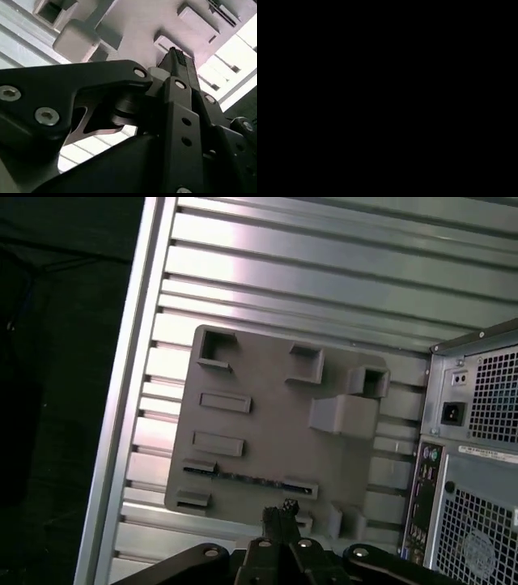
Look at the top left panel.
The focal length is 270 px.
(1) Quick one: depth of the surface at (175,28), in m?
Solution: 0.337 metres
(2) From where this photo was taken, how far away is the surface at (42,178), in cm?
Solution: 7.7 centimetres
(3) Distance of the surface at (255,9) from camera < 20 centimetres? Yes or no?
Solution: no
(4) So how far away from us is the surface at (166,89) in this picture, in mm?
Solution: 116 millimetres
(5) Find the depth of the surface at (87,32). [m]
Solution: 0.215 metres
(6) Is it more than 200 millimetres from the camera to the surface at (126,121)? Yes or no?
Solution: no
